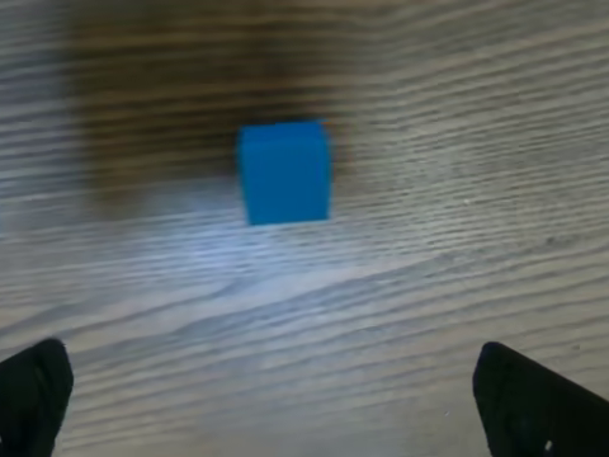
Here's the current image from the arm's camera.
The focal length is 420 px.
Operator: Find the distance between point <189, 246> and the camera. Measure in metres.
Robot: 0.159 m
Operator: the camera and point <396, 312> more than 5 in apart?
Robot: yes
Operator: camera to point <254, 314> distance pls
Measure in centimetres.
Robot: 17.5 cm
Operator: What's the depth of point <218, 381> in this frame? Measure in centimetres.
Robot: 18.9 cm
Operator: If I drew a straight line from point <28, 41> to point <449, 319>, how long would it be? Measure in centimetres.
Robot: 18.9 cm
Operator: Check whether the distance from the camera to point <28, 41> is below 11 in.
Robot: yes
